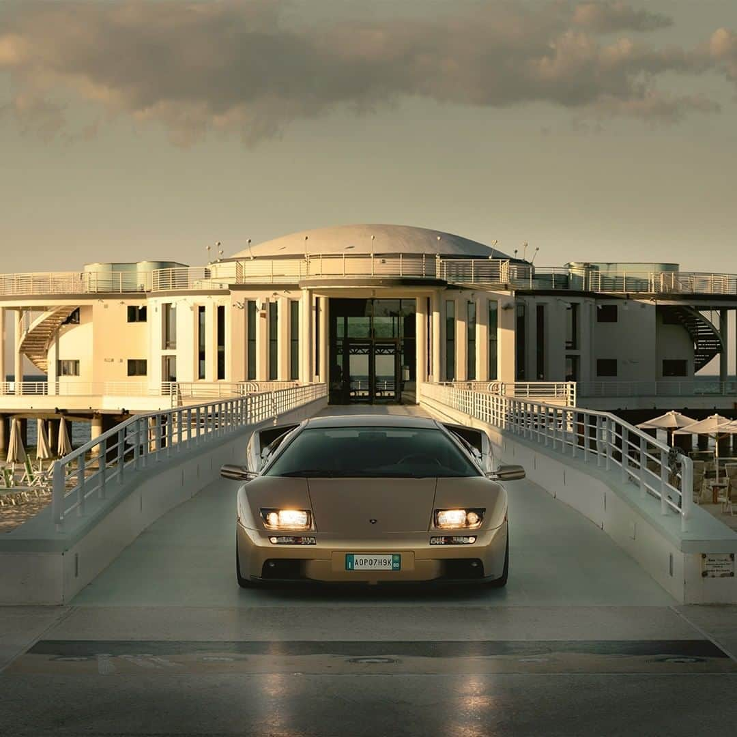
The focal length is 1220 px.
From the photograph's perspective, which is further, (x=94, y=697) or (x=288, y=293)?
(x=288, y=293)

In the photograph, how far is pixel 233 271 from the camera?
76.4 m

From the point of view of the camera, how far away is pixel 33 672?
7.76 m

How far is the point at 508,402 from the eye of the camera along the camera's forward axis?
109 ft

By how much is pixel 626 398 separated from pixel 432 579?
66.2 metres

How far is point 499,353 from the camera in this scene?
71.4 m

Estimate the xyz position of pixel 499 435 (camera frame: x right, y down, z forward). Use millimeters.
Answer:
(2930, 1492, 27422)

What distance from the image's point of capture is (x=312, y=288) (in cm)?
6362

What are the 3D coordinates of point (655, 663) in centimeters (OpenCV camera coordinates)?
(188, 194, 802)

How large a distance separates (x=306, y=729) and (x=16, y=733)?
5.04 feet

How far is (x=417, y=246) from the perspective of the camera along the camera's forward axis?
261ft

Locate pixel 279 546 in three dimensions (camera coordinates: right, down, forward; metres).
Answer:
(-0.72, 1.43, 9.86)

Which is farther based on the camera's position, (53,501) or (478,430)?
(478,430)

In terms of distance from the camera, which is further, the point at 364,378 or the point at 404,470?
the point at 364,378

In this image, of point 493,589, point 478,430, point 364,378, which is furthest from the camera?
point 364,378

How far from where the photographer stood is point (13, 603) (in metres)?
9.91

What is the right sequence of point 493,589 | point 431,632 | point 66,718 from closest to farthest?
1. point 66,718
2. point 431,632
3. point 493,589

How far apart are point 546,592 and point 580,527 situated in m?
4.41

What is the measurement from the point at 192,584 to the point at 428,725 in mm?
4570

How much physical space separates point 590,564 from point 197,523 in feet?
17.1

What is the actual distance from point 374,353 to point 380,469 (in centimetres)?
5657

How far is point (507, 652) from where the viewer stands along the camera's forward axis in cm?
834

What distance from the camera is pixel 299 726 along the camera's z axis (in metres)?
6.60
